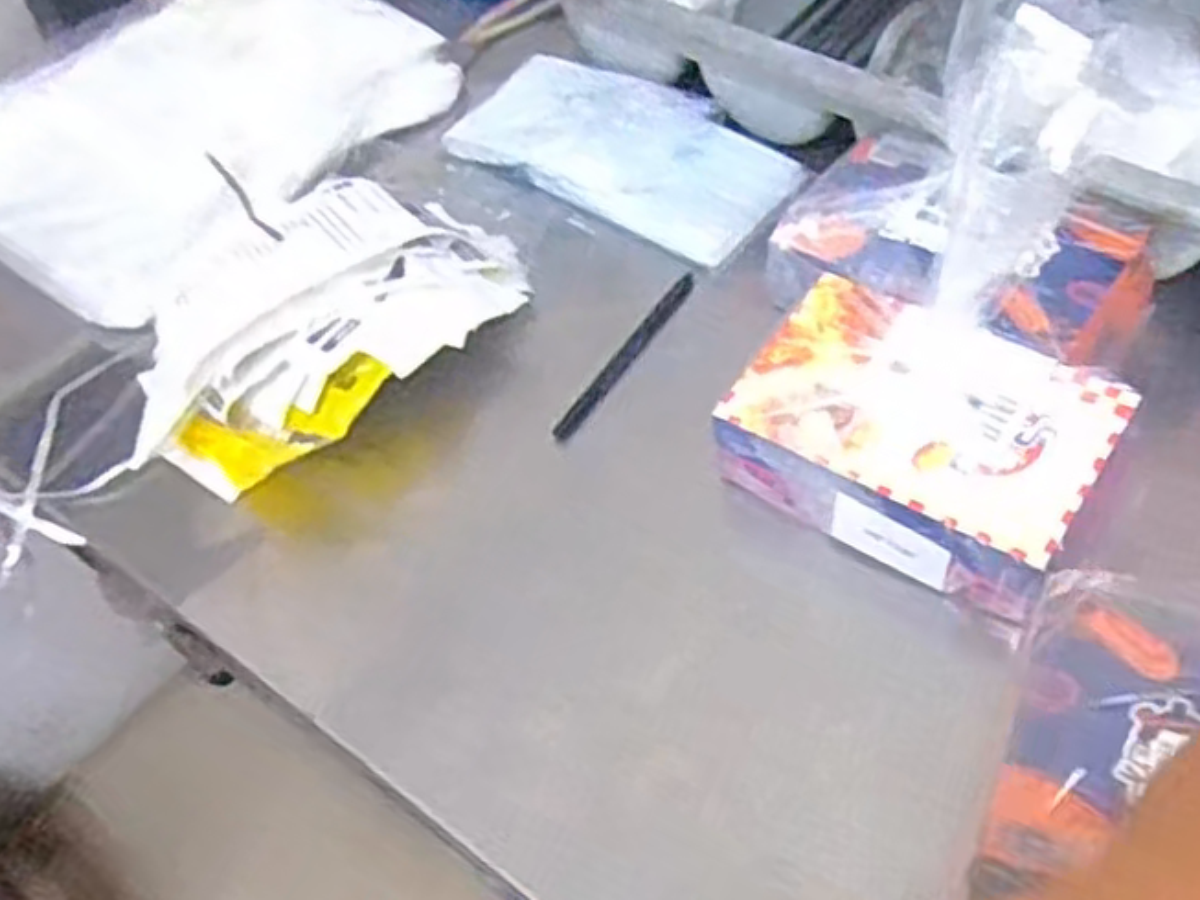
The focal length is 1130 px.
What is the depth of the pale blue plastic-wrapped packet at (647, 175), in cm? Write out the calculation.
Endpoints: (494, 90), (772, 215)
True span ≈ 20.0 cm
Apparent span = √((772 − 494)² + (215 − 90)²) = 305 px
Distance from the camera = focal length × true span / apparent span = 1130 × 20.0 / 305 = 74.1 cm
